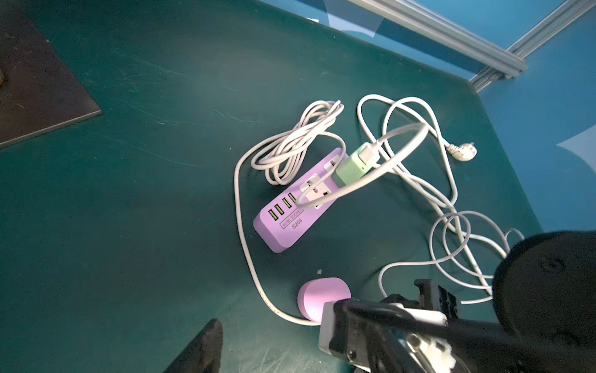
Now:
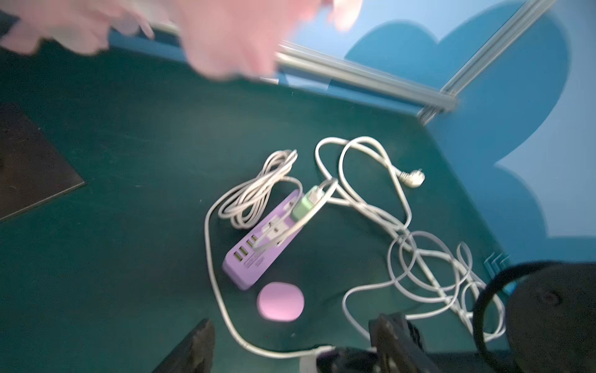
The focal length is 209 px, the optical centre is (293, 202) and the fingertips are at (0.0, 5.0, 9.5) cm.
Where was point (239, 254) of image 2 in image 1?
[274, 213]
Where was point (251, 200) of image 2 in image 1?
[290, 151]
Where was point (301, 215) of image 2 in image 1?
[350, 176]
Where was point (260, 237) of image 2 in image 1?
[299, 196]
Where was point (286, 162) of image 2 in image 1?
[329, 114]
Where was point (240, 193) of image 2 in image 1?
[276, 144]
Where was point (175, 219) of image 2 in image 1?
[202, 166]
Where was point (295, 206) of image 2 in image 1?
[338, 166]
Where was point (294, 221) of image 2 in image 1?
[338, 182]
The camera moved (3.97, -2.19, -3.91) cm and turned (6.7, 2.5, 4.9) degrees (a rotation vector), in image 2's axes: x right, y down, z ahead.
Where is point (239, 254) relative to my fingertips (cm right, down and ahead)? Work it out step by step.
In image 1: (274, 213)
Lens distortion: small
Without the rotation = (274, 213) rotated by (-6.7, -2.5, -4.9) degrees = (267, 240)
Parallax in x = 267 - 239 = 28 px
Pixels from centre = 267 - 293 = -26 px
Depth = (focal length * move right - pixels from centre * move ahead) / parallax = (209 * 3.97 - (-26) * (-3.91)) / 28 = (829.73 - 101.66) / 28 = 728.07 / 28 = 26.0 cm
Right of the camera ~ -6.7 cm
Down from the camera ~ 6.0 cm
From the fingertips = (right, down, depth) - fingertips = (-6.7, 6.0, 26.0) - (0.0, 5.0, 9.5) = (-6.7, 1.0, 16.5) cm
Is that point where the fingertips would close? no
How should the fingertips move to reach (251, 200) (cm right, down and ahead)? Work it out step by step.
In image 1: (290, 151)
Lens distortion: small
Without the rotation = (290, 151) rotated by (-6.7, -2.5, -4.9) degrees = (278, 177)
Parallax in x = 278 - 251 = 27 px
Pixels from centre = 278 - 293 = -15 px
Depth = (focal length * move right - pixels from centre * move ahead) / parallax = (209 * 3.97 - (-15) * (-3.91)) / 27 = (829.73 - 58.65) / 27 = 771.08 / 27 = 28.6 cm
Right of the camera = (x - centre x) * depth / focal length = (251 - 293) * 28.6 / 209 = -5.7 cm
Down from the camera = (y - centre y) * depth / focal length = (200 - 202) * 28.6 / 209 = -0.3 cm
From the fingertips = (right, down, depth) - fingertips = (-5.7, -0.3, 28.6) - (0.0, 5.0, 9.5) = (-5.7, -5.3, 19.1) cm
Is that point where the fingertips would close? no
